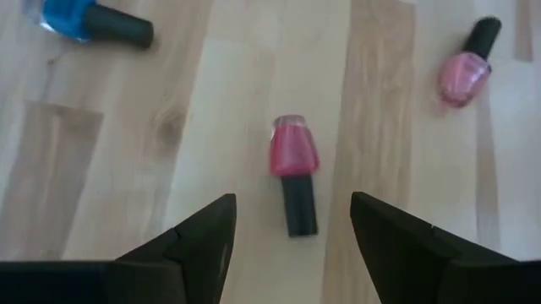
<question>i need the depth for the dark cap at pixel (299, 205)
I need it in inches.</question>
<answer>About 5.7 in</answer>
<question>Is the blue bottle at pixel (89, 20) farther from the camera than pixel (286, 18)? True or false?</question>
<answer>False</answer>
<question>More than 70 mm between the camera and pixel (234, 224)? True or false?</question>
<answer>True</answer>
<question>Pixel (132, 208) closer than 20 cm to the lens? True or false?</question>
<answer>True</answer>
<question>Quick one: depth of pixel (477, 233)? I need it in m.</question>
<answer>About 0.171 m</answer>
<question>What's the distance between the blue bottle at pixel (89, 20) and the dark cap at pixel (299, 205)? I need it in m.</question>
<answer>About 0.153 m</answer>
